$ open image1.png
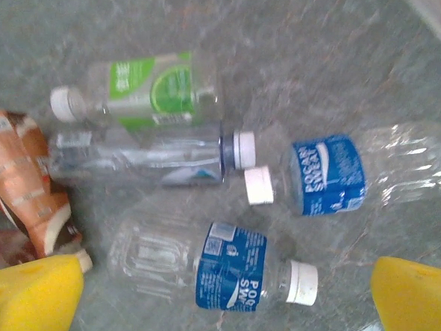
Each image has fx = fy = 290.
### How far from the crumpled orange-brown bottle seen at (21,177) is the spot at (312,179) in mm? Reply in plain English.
My estimate is 244 millimeters.

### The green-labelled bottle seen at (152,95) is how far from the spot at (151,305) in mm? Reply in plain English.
Estimated: 190 millimeters.

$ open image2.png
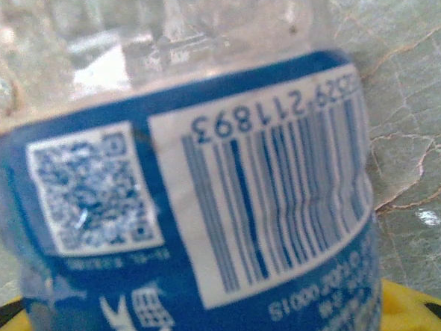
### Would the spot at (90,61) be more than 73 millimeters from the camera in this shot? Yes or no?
Yes.

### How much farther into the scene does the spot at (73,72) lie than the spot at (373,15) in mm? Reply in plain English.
44 millimeters more distance.

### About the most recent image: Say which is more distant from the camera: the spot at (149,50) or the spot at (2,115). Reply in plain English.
My answer is the spot at (2,115).

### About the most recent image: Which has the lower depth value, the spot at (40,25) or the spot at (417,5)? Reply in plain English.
The spot at (417,5) is closer to the camera.

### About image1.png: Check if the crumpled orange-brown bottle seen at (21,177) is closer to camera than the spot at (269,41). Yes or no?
Yes.

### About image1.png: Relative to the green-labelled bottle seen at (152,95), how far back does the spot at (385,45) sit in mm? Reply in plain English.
The spot at (385,45) is 45 millimeters farther back.

